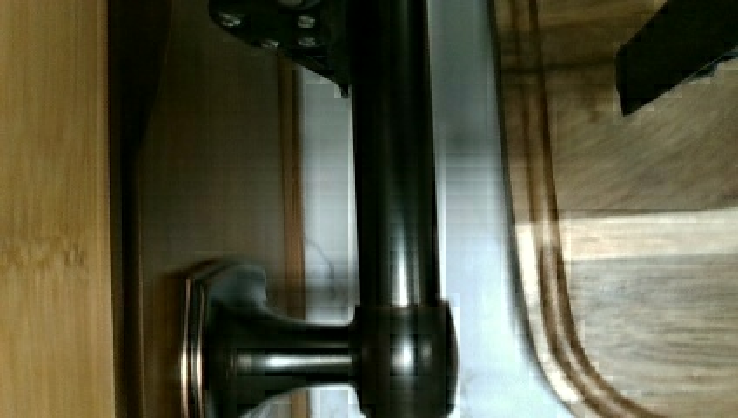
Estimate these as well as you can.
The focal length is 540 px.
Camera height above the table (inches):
8.5
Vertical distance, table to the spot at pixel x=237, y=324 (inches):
3.5
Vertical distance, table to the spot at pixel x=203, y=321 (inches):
3.8
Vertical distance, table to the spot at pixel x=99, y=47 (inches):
4.9
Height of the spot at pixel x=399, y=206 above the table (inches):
3.2
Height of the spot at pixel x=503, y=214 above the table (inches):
0.0
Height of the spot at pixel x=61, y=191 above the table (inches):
5.0
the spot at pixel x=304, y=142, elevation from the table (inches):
0.0
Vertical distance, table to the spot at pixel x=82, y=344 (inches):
5.0
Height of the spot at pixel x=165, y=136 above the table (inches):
4.1
